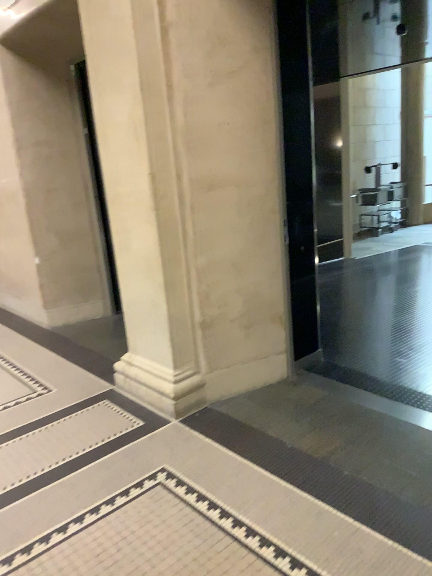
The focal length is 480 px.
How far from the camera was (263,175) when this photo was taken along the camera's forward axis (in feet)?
9.82

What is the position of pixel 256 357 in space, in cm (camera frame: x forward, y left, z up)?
(324, -28, -51)

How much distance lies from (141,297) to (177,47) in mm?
1487

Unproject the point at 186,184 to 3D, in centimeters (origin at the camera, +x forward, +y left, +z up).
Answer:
(283, 17, 57)

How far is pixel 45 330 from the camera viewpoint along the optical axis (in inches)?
190

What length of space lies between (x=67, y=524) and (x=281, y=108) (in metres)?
2.54

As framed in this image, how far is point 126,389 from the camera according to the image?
339 cm

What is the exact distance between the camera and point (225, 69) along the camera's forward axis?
276cm

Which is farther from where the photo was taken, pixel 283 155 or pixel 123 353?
pixel 123 353

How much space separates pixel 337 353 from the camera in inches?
145

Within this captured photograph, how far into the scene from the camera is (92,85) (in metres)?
3.00

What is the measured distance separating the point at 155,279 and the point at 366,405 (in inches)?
59.0

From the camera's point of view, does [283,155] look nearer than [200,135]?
No

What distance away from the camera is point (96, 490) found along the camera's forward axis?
2.34 metres

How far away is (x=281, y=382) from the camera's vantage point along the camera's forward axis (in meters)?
3.30

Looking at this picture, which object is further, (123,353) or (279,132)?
(123,353)

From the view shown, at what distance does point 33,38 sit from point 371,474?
4202mm

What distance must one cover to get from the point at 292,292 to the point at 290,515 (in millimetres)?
1537

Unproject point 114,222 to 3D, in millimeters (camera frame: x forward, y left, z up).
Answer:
(3240, 675, 397)

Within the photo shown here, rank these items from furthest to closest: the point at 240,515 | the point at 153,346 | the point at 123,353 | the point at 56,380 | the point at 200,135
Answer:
the point at 123,353, the point at 56,380, the point at 153,346, the point at 200,135, the point at 240,515

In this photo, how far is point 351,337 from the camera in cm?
371

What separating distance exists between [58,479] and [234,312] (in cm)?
138

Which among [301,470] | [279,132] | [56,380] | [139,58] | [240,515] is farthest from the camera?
[56,380]
